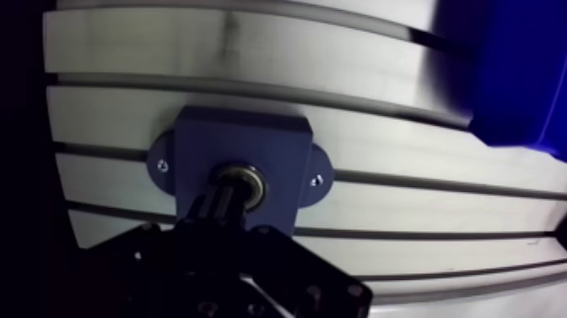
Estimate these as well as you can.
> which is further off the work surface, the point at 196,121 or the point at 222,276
The point at 222,276 is higher.
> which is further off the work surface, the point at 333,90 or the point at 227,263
It's the point at 227,263.
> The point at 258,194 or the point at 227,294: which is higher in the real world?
The point at 227,294 is higher.
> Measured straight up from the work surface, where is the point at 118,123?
Its height is 0.0 centimeters.
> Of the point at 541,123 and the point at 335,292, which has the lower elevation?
It's the point at 541,123.
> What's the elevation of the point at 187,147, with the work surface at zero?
Its height is 2.5 centimeters.
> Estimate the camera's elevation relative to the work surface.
The camera is at 18.3 centimeters.
